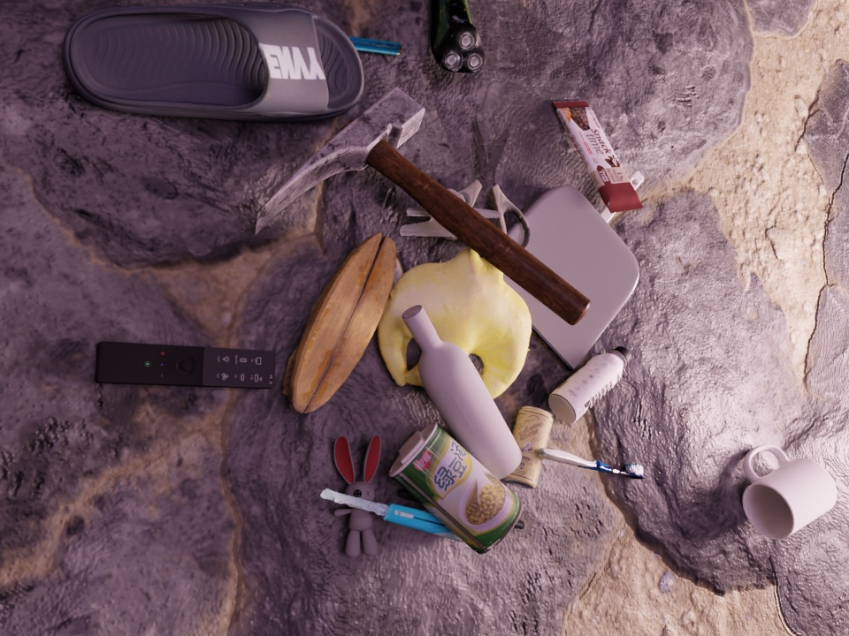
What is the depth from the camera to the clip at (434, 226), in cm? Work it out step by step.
Edge pixels: (399, 234), (500, 216)
Actual size across the view ≈ 10.7 cm
Apparent size = √((500 − 399)² + (234 − 216)²) = 103 px
Focal length ≈ 810 px
Distance = focal length × actual size / apparent size = 810 × 10.7 / 103 = 84.1 cm
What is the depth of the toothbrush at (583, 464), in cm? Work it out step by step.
Edge pixels: (535, 452), (643, 473)
Actual size across the view ≈ 12.1 cm
Apparent size = √((643 − 535)² + (473 − 452)²) = 110 px
Distance = focal length × actual size / apparent size = 810 × 12.1 / 110 = 89.1 cm
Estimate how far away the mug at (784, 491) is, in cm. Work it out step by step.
Edge pixels: (743, 492), (838, 492)
Actual size across the view ≈ 12.1 cm
Apparent size = 838 − 743 = 95 px
Distance = focal length × actual size / apparent size = 810 × 12.1 / 95 = 103.2 cm
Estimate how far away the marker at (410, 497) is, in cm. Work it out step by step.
Edge pixels: (396, 495), (524, 528)
Actual size across the view ≈ 13.3 cm
Apparent size = √((524 − 396)² + (528 − 495)²) = 132 px
Distance = focal length × actual size / apparent size = 810 × 13.3 / 132 = 81.6 cm
